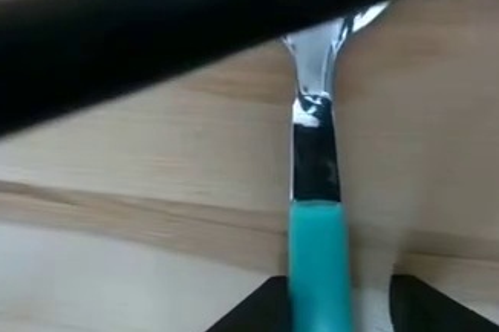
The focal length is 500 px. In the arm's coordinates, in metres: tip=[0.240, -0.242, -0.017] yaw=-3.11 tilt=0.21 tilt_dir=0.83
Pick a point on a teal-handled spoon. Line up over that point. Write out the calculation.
Teal-handled spoon: pixel (319, 285)
Going straight down, the gripper lands at: (350, 297)
Offset right in the image ≈ -0.007 m
Offset up in the image ≈ 0.003 m
Image right, in the arm's axes = (cos(yaw), sin(yaw)) = (cos(-3.11), sin(-3.11)) = (-1.000, -0.032)
Image up, in the arm's axes = (-sin(yaw), cos(yaw)) = (0.032, -1.000)
Move = offset right · image right + offset up · image up = -0.007 · (-1.000, -0.032) + 0.003 · (0.032, -1.000) = (0.007, -0.003) m
Goal = tip + move = (0.240, -0.242) + (0.007, -0.003) = (0.247, -0.245) m
Length of the move = √(0.007² + (-0.003)²) = 0.008 m
Lined up before moving (within 0.02 m)? 0.008 < 0.02, so yes
